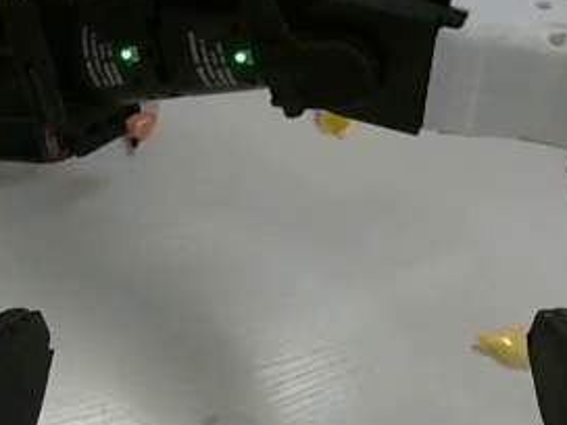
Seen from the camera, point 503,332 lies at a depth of 53.2 cm.
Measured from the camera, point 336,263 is 52.7 cm away.
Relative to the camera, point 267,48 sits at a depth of 35.3 cm.
